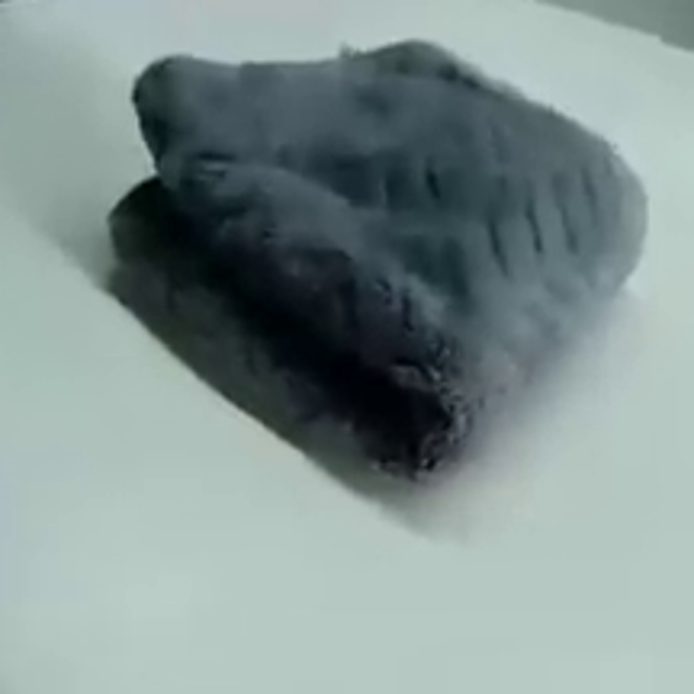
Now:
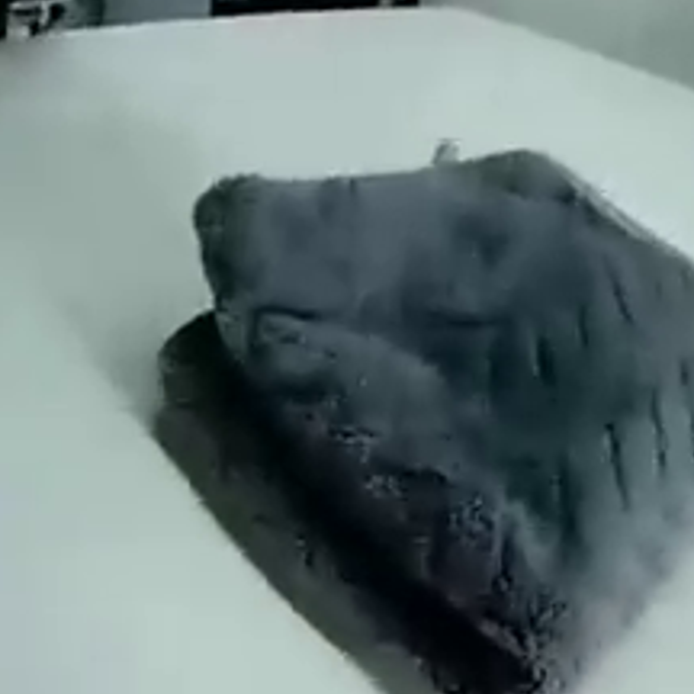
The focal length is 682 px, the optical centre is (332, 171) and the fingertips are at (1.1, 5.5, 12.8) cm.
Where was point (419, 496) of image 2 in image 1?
[329, 271]
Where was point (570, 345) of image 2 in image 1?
[454, 171]
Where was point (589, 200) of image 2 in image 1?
[470, 75]
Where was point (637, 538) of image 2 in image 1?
[524, 302]
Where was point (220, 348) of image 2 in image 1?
[162, 196]
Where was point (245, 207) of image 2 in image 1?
[175, 80]
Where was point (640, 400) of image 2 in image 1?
[517, 204]
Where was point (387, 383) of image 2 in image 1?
[301, 199]
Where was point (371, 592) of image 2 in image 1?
[300, 370]
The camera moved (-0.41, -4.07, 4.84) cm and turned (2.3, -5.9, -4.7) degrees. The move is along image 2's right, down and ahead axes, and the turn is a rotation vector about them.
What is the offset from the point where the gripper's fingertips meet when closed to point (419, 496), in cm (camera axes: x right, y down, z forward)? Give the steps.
Same point in image 1: (329, 271)
Lens distortion: too large to triangulate
Depth ≈ 15.4 cm
Right of the camera ≈ 2.1 cm
Down from the camera ≈ 8.0 cm
From the fingertips = (right, down, depth) - fingertips = (2.1, 8.0, 15.4) - (1.1, 5.5, 12.8) = (1.0, 2.5, 2.6) cm
Between the fingers? no
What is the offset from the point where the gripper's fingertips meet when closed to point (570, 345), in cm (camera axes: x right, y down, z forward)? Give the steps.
Same point in image 1: (454, 171)
Lens distortion: too large to triangulate
Depth ≈ 20.1 cm
Right of the camera ≈ 7.5 cm
Down from the camera ≈ 5.5 cm
From the fingertips = (right, down, depth) - fingertips = (7.5, 5.5, 20.1) - (1.1, 5.5, 12.8) = (6.4, 0.0, 7.3) cm
Between the fingers? no
